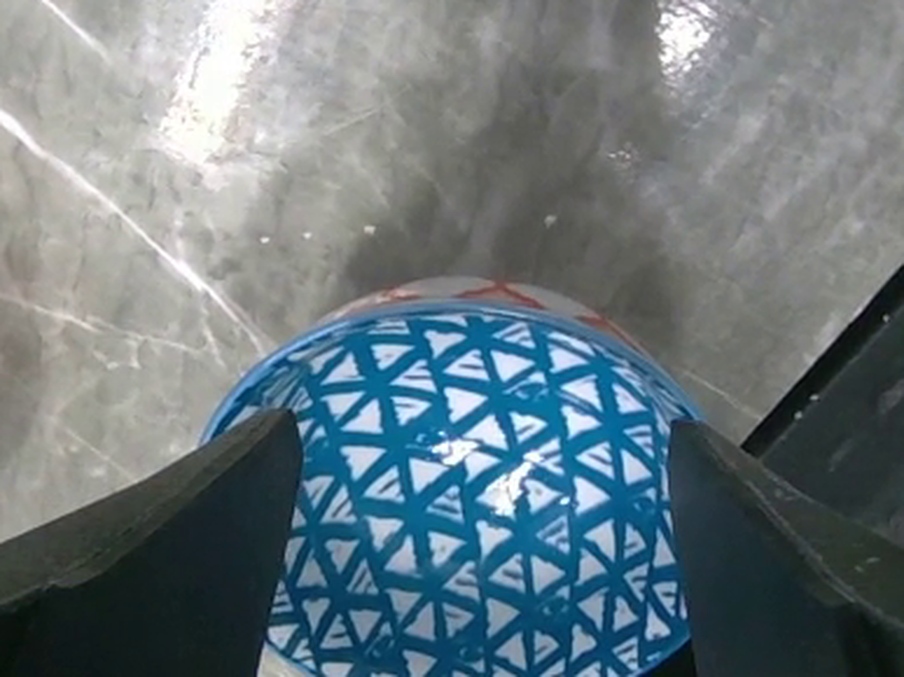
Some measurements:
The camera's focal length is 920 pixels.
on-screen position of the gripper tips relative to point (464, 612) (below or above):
Above.
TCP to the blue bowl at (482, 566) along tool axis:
2.7 centimetres.
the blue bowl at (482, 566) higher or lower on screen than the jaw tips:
Lower.
